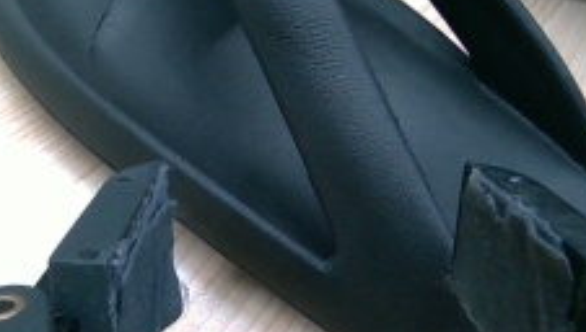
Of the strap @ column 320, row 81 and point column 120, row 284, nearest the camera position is point column 120, row 284.
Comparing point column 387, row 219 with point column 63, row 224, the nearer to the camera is point column 387, row 219.
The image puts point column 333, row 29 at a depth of 13.4 cm.
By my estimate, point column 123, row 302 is 7.1 cm from the camera.
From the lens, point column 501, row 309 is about 8.8 cm away.
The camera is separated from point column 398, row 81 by 18.9 cm.
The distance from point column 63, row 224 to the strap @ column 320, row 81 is 8.1 cm.
